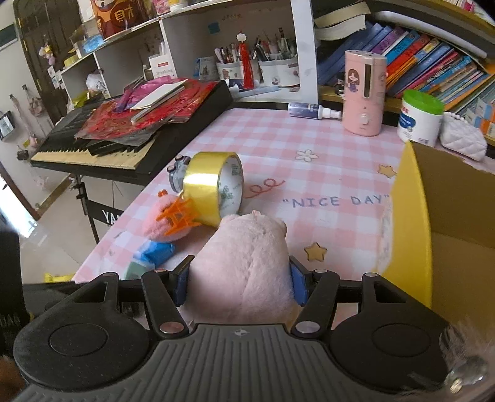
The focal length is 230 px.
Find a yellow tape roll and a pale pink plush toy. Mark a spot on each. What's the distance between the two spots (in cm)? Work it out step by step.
Yellow tape roll: pixel (210, 185), depth ≈ 23.9 cm
Pale pink plush toy: pixel (245, 266), depth ≈ 11.2 cm
Difference across the image ≈ 6.0 cm
Depth difference = 23.9 - 11.2 = 12.7 cm
Total distance = sqrt(difference across the image^2 + depth difference^2) = sqrt(6.0^2 + 12.7^2) = 14.0 cm
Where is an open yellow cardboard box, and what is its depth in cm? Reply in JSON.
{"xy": [411, 217], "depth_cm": 14.0}
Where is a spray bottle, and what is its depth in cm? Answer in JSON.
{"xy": [313, 109], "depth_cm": 44.7}
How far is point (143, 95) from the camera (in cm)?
58.1
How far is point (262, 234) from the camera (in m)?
0.129
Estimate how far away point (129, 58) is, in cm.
80.4
